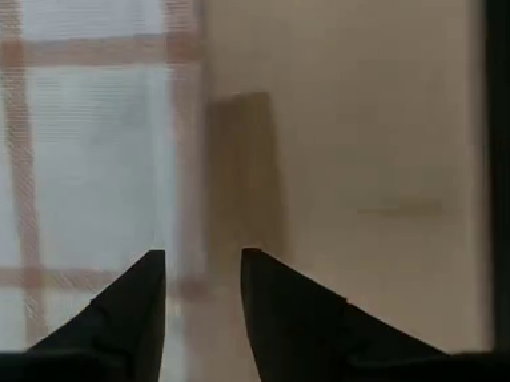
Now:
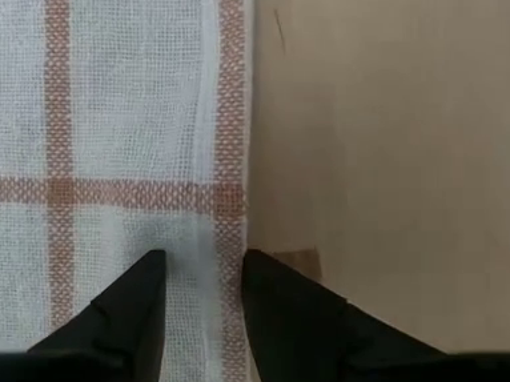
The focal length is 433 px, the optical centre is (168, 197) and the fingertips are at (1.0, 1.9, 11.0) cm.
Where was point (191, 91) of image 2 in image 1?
out of view
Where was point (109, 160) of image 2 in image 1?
[59, 19]
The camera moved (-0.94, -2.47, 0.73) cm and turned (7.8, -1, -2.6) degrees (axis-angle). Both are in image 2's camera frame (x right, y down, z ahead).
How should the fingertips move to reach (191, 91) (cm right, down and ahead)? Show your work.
Match in image 1: out of view, so can't triangulate
Estimated depth ≈ 11.2 cm
Right of the camera = (x - centre x) × depth / focal length = (191 - 168) × 11.2 / 433 = 0.6 cm
Down from the camera = (y - centre y) × depth / focal length = (91 - 197) × 11.2 / 433 = -2.7 cm
From the fingertips = (right, down, depth) - fingertips = (0.6, -2.7, 11.2) - (1.0, 1.9, 11.0) = (-0.4, -4.6, 0.2) cm
If I closed now, would that point be between the fingertips? no
